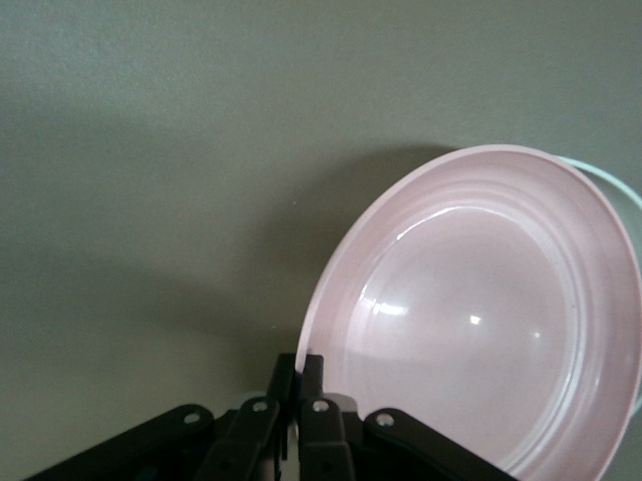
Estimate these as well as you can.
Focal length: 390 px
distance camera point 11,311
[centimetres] I'd say 20.9 cm.
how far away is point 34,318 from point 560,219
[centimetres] Approximately 28.2 cm.
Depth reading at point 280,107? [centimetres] 19.6 cm.
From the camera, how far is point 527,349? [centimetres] It's 21.2 cm away.
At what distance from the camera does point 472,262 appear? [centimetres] 19.8 cm, roughly.
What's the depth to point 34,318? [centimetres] Approximately 21.1 cm.
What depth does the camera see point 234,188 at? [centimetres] 20.3 cm.
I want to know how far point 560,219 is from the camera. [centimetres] Point 560,219 sits about 19.3 cm away.
